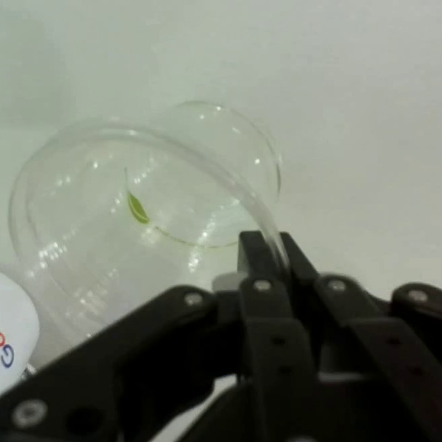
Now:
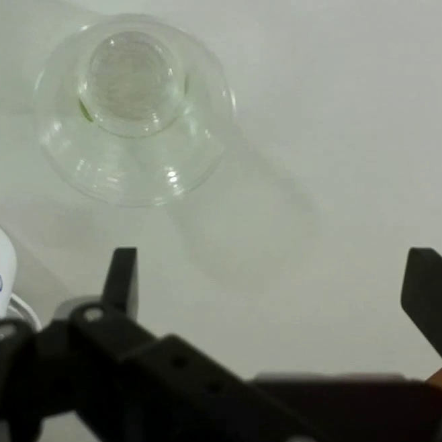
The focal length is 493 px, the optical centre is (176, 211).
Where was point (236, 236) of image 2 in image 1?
hidden
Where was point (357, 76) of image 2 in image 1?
[438, 183]
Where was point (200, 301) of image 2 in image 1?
hidden
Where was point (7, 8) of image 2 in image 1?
[60, 76]
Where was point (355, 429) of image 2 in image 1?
on the gripper
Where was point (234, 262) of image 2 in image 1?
hidden
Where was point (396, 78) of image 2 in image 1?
out of view
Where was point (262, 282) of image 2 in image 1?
hidden
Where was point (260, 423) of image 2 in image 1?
on the gripper
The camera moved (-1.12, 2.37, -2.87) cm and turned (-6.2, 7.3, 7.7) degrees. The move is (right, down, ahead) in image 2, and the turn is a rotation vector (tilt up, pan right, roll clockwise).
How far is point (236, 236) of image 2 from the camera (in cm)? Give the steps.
Match in image 1: hidden, so can't triangulate
Depth ≈ 37.0 cm
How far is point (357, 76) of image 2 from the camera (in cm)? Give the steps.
Match in image 1: (438, 183)
Lens distortion: small
Corrected for the turn = (438, 183) rotated by (6.2, -7.3, -7.7) degrees = (356, 103)
Disparity in y = 103 - 76 = 27 px
Pixels from centre = 103 - 211 = -108 px
Depth = (focal length × move down - pixels from centre × move ahead) / disparity = (493 × 2.37 - (-108) × (-2.87)) / 27 = (1168.41 - 309.96) / 27 = 858.45 / 27 = 31.8 cm
